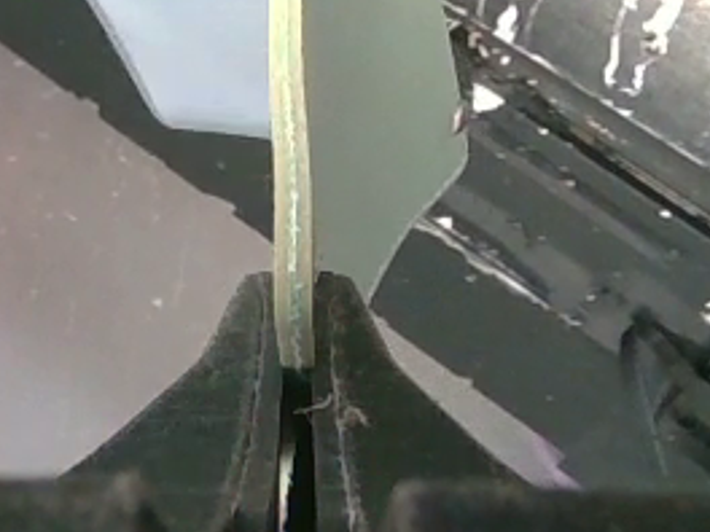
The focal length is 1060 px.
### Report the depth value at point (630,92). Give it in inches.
14.9 in

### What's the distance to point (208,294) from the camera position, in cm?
50.5 cm

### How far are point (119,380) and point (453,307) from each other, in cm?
20.2 cm

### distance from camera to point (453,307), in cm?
45.0 cm

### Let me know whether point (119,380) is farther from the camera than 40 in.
no

